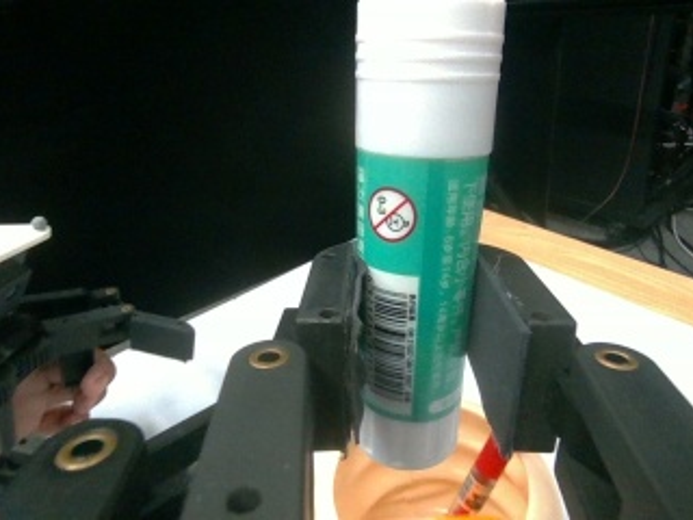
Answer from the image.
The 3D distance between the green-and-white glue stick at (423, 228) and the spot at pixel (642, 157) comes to 156 centimetres.
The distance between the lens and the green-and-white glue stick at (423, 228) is 8 centimetres.
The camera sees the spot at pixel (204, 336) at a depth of 46 centimetres.
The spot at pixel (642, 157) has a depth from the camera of 135 centimetres.
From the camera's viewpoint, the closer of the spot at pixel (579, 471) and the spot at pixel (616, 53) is the spot at pixel (579, 471).
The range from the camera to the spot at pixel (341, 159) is 113 centimetres.
